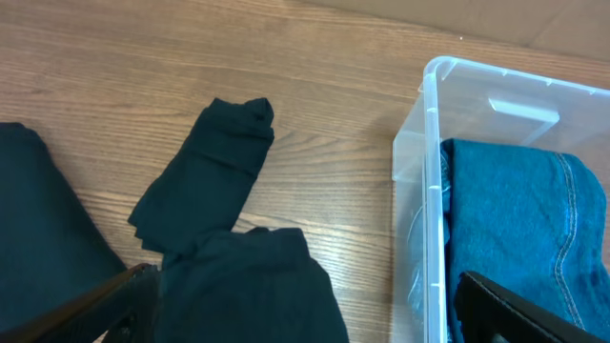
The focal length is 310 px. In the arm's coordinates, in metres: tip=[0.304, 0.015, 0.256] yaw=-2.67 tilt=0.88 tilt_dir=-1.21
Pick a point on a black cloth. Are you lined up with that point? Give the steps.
Black cloth: pixel (246, 289)
Spot straight below the gripper: (272, 299)
Offset right in the image ≈ -0.025 m
Offset up in the image ≈ 0.010 m
Image right, in the arm's axes = (cos(yaw), sin(yaw)) = (cos(-2.67), sin(-2.67)) = (-0.891, -0.454)
Image up, in the arm's axes = (-sin(yaw), cos(yaw)) = (0.454, -0.891)
Move = offset right * image right + offset up * image up = -0.025 * (-0.891, -0.454) + 0.010 * (0.454, -0.891) = (0.027, 0.002) m
New position = tip + move = (0.304, 0.015) + (0.027, 0.002) = (0.331, 0.017) m
Distance to move = sqrt(0.027^2 + 0.002^2) = 0.027 m
Lined up (within 0.02 m)? 0.027 >= 0.02, so no
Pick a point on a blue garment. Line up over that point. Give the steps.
Blue garment: pixel (526, 214)
Spot straight below the gripper: (272, 299)
Offset right in the image ≈ 0.275 m
Offset up in the image ≈ 0.090 m
Image right, in the arm's axes = (cos(yaw), sin(yaw)) = (cos(-2.67), sin(-2.67)) = (-0.891, -0.454)
Image up, in the arm's axes = (-sin(yaw), cos(yaw)) = (0.454, -0.891)
Move = offset right * image right + offset up * image up = 0.275 * (-0.891, -0.454) + 0.090 * (0.454, -0.891) = (-0.204, -0.205) m
New position = tip + move = (0.304, 0.015) + (-0.204, -0.205) = (0.100, -0.190) m
Distance to move = sqrt((-0.204)^2 + (-0.205)^2) = 0.289 m
Lined up to begin with (within 0.02 m)? 0.289 >= 0.02, so no
